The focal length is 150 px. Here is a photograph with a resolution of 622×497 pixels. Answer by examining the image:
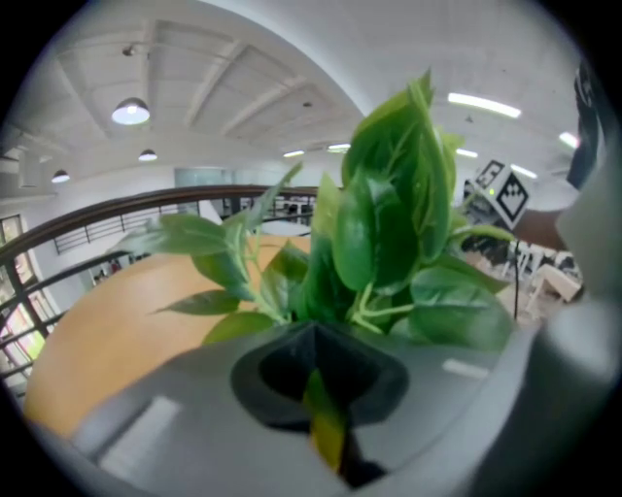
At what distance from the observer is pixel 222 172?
14.491ft

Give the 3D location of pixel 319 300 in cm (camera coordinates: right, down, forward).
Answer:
(0.5, 3.9, 10.9)

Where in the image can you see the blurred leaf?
(326, 426)

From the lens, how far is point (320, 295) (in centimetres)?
10.9

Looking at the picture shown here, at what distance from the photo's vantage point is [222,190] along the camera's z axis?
0.680 metres

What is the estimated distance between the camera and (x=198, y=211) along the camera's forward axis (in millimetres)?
3844

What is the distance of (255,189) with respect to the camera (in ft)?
2.768

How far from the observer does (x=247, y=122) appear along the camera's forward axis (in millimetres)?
3346

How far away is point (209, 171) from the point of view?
412.7 centimetres

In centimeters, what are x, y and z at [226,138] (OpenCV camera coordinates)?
(-296.2, -386.2, 391.6)

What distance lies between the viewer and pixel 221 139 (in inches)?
149.70
